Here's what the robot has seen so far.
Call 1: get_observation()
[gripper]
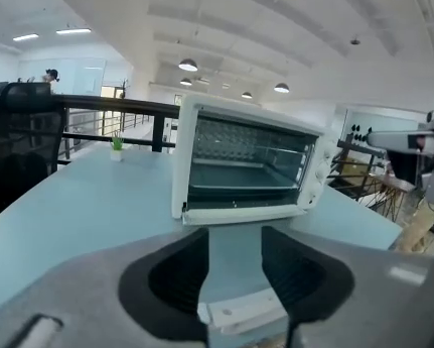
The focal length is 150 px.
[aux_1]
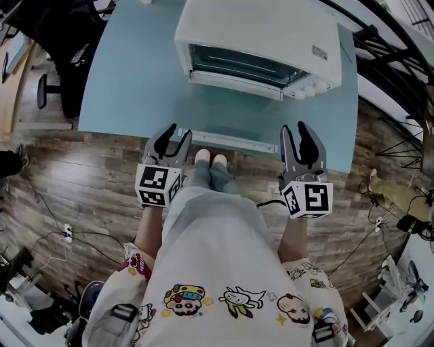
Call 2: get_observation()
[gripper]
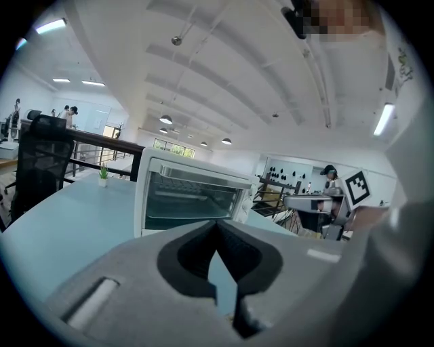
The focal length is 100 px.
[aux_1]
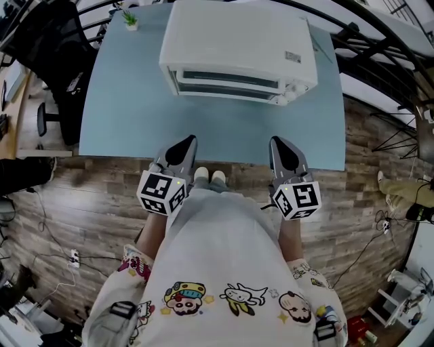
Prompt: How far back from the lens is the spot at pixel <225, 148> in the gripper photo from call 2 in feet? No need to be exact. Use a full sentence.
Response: From the lens, the spot at pixel <225, 148> in the gripper photo from call 2 is about 20 feet away.

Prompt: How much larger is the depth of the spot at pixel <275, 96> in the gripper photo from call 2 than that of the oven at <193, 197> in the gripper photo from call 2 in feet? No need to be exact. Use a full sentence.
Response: Behind the oven at <193, 197> in the gripper photo from call 2, at a greater camera distance, sits the spot at pixel <275, 96> in the gripper photo from call 2, by 7 feet.

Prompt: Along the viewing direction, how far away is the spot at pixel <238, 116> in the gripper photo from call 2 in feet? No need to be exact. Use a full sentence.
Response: The camera sees the spot at pixel <238, 116> in the gripper photo from call 2 at a depth of 15 feet.

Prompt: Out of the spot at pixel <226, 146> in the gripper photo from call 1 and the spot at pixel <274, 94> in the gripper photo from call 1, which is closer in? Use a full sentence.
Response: Between the spot at pixel <226, 146> in the gripper photo from call 1 and the spot at pixel <274, 94> in the gripper photo from call 1, the one closer to the camera is the spot at pixel <226, 146> in the gripper photo from call 1.

